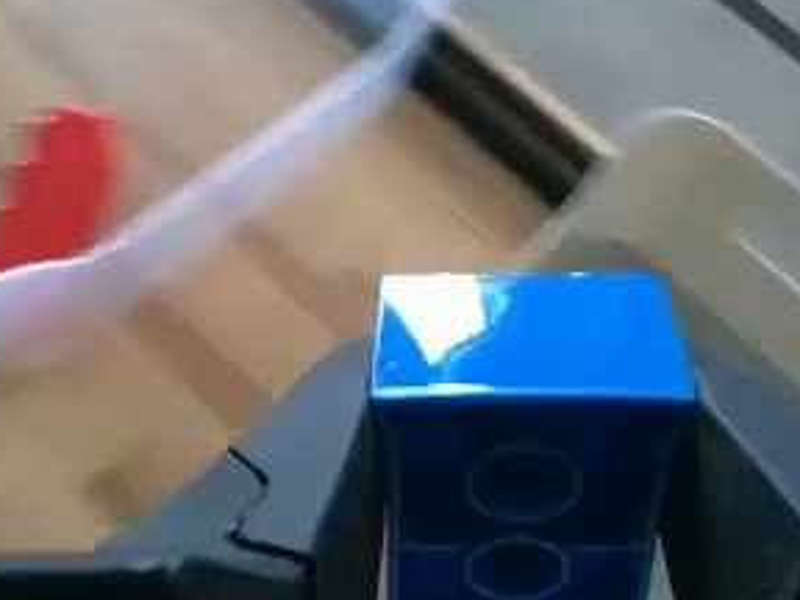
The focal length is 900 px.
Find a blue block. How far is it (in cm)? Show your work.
Pixel: (531, 387)
Endpoints: (390, 494), (659, 494)
Size in pixels = 659 - 390 = 269 px
Real size ≈ 2.7 cm
Distance from the camera = focal length × real size / size in pixels = 900 × 2.7 / 269 = 9.0 cm
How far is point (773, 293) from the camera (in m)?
0.292
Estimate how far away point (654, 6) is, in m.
1.695
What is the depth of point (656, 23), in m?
1.674
